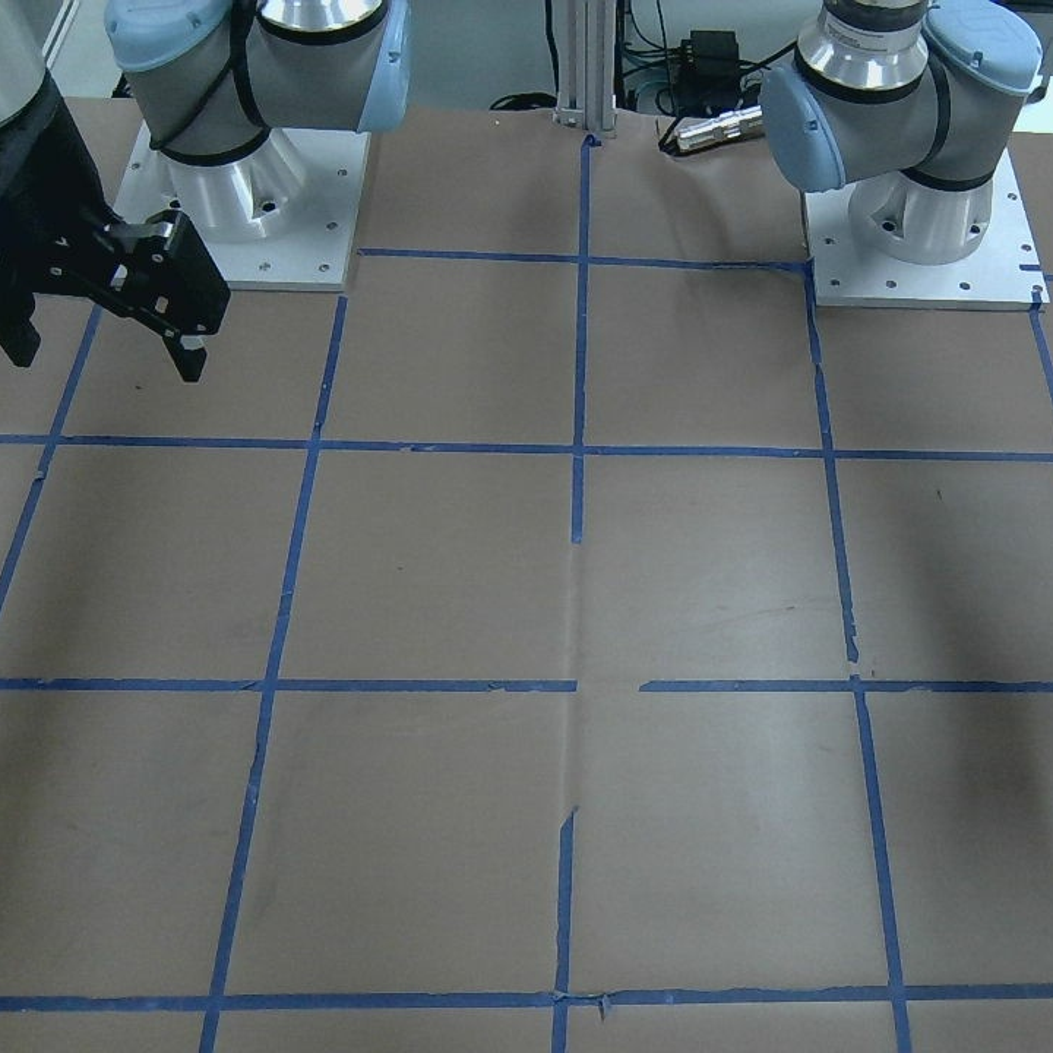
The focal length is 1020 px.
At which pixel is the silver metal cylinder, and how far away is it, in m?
(734, 125), 1.175 m
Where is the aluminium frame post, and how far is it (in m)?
(584, 29), 1.089 m
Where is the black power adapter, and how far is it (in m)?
(708, 68), 2.224 m
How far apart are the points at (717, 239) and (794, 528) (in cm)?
36.3
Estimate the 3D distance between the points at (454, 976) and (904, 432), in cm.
62.8
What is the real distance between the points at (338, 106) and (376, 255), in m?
0.18
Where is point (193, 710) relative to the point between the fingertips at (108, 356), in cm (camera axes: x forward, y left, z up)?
26.9, 7.6, -24.1
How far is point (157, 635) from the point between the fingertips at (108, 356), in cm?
37.3
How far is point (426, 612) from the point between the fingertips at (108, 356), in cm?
37.3
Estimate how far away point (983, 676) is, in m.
0.87
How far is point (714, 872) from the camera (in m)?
0.78
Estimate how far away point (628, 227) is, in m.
1.11
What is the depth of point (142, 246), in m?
0.47
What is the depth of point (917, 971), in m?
0.75
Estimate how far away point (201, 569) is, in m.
0.89
